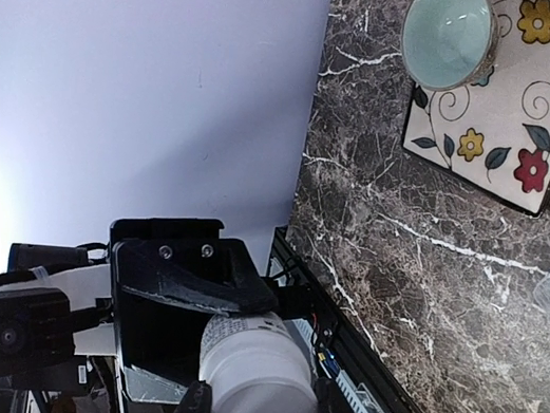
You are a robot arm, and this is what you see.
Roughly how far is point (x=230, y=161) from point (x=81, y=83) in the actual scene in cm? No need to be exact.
33
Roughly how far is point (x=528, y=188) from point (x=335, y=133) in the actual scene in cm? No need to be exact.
37
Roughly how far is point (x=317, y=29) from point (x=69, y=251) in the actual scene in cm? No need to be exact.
64
